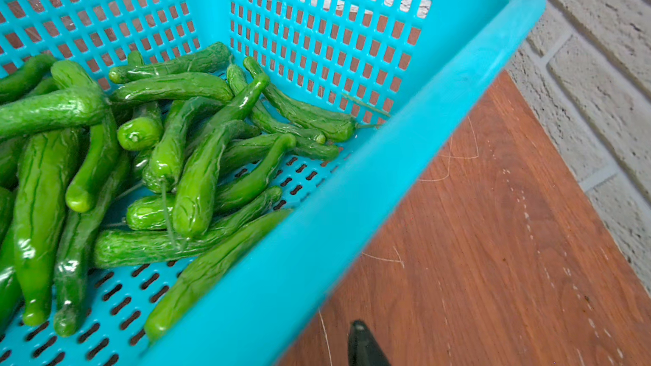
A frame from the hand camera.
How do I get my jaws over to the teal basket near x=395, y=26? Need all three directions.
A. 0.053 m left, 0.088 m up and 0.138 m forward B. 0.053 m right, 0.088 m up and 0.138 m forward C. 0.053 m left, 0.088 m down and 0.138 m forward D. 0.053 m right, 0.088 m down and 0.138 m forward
B.

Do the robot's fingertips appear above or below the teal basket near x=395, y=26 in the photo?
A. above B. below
B.

